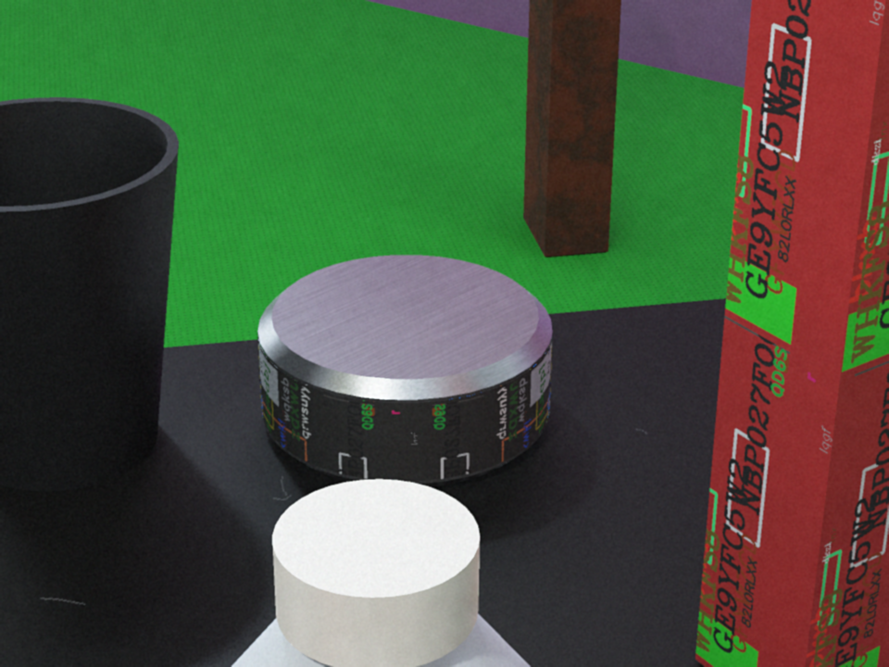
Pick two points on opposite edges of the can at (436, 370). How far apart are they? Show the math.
Real size: about 8.3 cm
Edge pixels: (259, 364), (550, 375)
Apparent size = sqrt((550 - 259)^2 + (375 - 364)^2) = 291 px
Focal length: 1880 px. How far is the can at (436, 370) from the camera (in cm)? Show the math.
Depth = focal length * real size / apparent size = 1880 * 8.3 / 291 = 53.6 cm
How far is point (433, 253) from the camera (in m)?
2.831
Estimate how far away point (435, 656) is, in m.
0.268
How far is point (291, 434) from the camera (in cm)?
52.9
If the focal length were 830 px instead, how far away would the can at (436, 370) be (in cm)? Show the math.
Depth = focal length * real size / apparent size = 830 * 8.3 / 291 = 23.7 cm
